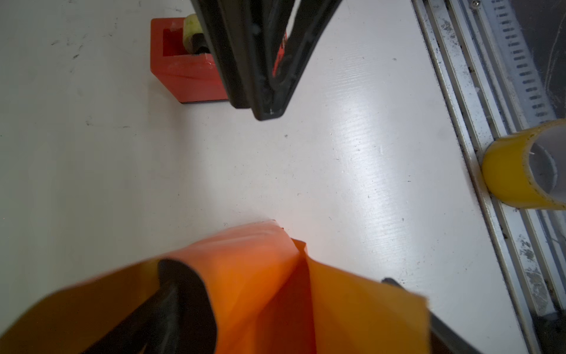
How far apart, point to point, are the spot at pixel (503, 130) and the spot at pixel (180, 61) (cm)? 41.0
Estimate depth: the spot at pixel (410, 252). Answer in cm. 24.6
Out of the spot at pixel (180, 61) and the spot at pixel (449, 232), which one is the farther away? spot at pixel (449, 232)
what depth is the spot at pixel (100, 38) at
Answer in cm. 28.1
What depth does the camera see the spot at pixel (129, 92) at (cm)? 27.1
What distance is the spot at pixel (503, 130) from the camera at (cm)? 26.5
